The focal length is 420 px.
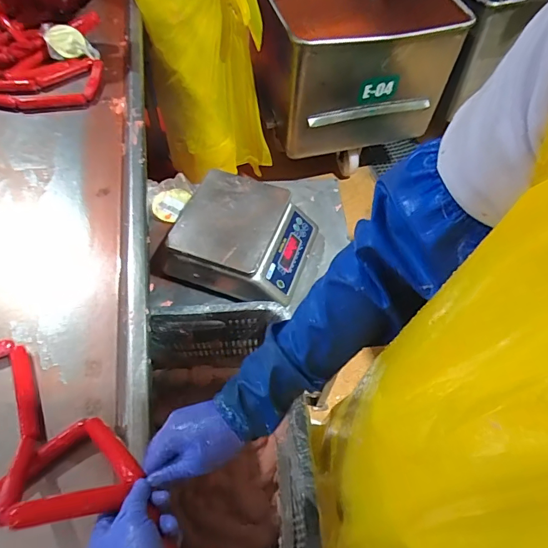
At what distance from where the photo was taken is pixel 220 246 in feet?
2.609

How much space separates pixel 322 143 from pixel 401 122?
33.9 centimetres

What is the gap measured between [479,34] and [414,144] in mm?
506

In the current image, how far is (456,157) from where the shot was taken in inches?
12.45

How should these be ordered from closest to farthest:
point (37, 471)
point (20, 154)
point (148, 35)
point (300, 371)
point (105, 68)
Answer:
point (300, 371) → point (37, 471) → point (20, 154) → point (105, 68) → point (148, 35)

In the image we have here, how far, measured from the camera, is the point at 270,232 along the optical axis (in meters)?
0.823

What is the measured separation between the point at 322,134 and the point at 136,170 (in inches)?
40.72

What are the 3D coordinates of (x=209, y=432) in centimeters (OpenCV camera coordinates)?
(-7.2, 17.7, 46.6)

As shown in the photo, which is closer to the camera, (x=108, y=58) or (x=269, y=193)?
(x=269, y=193)

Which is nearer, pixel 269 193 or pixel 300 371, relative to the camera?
pixel 300 371

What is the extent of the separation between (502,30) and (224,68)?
1086 millimetres

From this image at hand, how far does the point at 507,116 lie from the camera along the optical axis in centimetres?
26.6

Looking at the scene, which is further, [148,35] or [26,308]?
[148,35]

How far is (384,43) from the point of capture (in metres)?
1.374

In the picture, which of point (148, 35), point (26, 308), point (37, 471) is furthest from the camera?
point (148, 35)

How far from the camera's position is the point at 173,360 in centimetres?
89.4

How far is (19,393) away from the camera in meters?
0.581

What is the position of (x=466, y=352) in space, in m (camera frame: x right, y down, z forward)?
(0.114, 0.047, 0.255)

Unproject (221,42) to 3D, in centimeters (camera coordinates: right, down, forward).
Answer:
(-17.2, -75.4, 137.2)

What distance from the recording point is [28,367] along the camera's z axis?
0.604 meters

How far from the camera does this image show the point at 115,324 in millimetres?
651

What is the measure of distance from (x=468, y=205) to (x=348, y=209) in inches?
70.89

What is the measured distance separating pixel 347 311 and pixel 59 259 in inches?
20.94
